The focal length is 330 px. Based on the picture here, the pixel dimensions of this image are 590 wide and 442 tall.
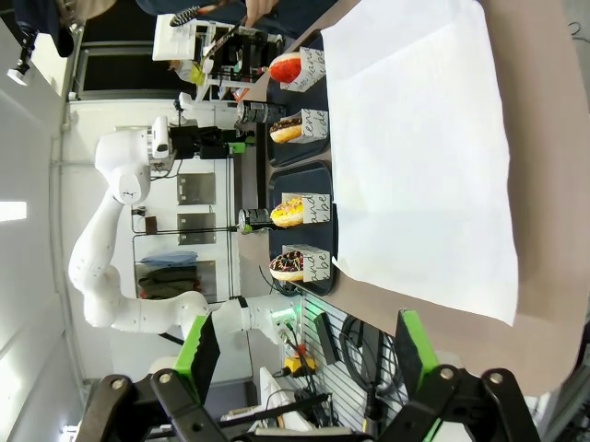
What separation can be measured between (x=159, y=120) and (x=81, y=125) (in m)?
3.868

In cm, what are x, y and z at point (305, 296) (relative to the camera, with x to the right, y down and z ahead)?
(3.2, 22.3, 107.2)

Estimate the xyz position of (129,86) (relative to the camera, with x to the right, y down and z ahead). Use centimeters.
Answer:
(-213.2, -181.8, 365.4)

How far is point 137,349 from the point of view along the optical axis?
3.630 m

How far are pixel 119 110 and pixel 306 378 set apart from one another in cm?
399.9

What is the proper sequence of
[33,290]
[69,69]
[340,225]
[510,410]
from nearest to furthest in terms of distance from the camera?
[510,410]
[340,225]
[33,290]
[69,69]

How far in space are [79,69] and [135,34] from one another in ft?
2.851

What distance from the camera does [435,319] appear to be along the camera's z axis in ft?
1.271

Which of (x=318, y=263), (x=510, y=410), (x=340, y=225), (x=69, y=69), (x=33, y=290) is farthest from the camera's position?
(x=69, y=69)

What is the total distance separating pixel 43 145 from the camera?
2.943m

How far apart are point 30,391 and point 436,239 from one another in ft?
12.326

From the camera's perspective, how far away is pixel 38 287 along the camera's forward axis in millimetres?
2832

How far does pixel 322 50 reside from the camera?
1.984ft

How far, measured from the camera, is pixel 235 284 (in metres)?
4.489

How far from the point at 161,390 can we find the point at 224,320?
0.984 m

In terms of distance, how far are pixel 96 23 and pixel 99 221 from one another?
167.64 inches

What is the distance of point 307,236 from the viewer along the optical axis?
70.8cm

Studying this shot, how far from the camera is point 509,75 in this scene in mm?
266

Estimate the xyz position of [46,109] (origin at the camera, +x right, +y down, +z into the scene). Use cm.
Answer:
(-285.7, -136.0, 289.5)

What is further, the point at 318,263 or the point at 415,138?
the point at 318,263

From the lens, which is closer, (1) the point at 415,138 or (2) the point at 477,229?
(2) the point at 477,229

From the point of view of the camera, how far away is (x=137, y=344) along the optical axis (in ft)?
11.910

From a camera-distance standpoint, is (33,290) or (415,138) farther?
(33,290)
